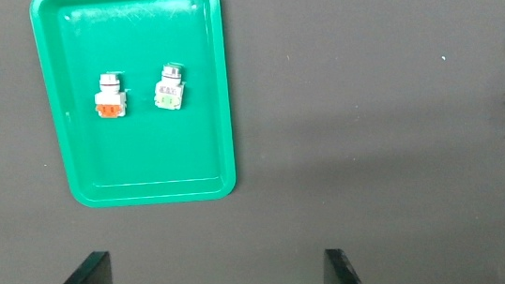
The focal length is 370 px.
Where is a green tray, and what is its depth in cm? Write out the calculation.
Pixel: (152, 156)
Endpoints: (49, 101), (226, 84)
Size in pixels = sqrt((226 - 49)^2 + (101 - 84)^2) = 178 px
True size ≈ 26.3 cm
Depth = focal length * true size / size in pixels = 370 * 26.3 / 178 = 54.7 cm
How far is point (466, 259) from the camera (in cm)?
64.2
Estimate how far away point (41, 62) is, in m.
0.518
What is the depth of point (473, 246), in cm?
63.4
